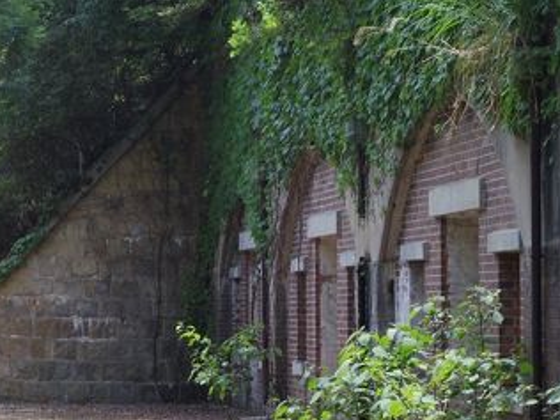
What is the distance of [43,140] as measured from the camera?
2483 centimetres

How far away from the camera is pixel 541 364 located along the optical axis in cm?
1067

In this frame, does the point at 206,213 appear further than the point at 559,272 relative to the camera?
Yes

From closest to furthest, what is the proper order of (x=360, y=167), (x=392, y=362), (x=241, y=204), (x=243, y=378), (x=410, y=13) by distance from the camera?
(x=392, y=362)
(x=410, y=13)
(x=360, y=167)
(x=243, y=378)
(x=241, y=204)

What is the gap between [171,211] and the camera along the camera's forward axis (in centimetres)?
2470

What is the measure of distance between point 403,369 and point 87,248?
14.6 meters

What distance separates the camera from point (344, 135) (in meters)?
15.5

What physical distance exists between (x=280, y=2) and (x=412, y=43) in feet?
9.33

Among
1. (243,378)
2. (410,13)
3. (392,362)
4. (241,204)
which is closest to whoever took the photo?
(392,362)

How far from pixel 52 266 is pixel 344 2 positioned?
1116cm

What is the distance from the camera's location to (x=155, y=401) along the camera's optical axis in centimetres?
2423

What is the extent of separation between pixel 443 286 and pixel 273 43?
19.6 ft

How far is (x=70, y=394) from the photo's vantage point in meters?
24.2

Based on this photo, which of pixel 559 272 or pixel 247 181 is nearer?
pixel 559 272

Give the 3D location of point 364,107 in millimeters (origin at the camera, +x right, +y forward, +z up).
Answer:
(838, 14620, 1026)

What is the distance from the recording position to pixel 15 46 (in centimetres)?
1566

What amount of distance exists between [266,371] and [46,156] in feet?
22.0

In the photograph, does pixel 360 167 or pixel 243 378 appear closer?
pixel 360 167

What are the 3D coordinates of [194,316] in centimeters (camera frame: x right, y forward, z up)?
(-143, 2420, -177)

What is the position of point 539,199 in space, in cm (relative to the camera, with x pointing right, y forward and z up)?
(189, 1074, 8)

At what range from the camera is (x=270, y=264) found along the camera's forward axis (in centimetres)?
1991

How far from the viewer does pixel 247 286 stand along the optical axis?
72.2 feet

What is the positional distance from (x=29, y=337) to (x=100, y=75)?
4536 millimetres
